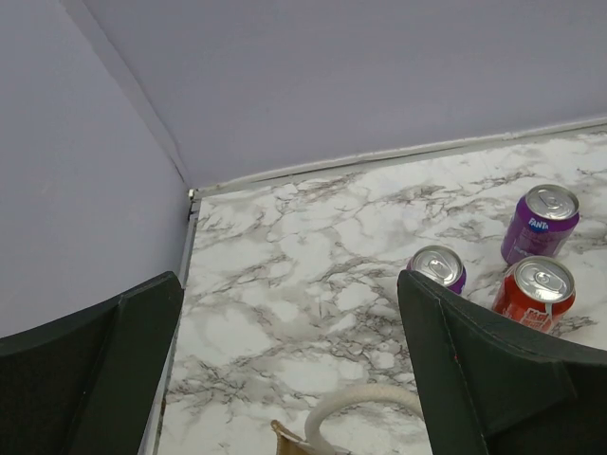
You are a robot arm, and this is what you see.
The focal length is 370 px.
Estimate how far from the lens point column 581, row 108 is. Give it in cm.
63.5 centimetres.
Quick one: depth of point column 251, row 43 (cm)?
52.9 centimetres.
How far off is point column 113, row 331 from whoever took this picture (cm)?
9.6 centimetres.
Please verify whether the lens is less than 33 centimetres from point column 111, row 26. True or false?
False.
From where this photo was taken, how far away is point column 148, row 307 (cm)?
11.8 centimetres.
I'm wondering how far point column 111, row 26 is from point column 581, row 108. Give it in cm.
75.6 centimetres.
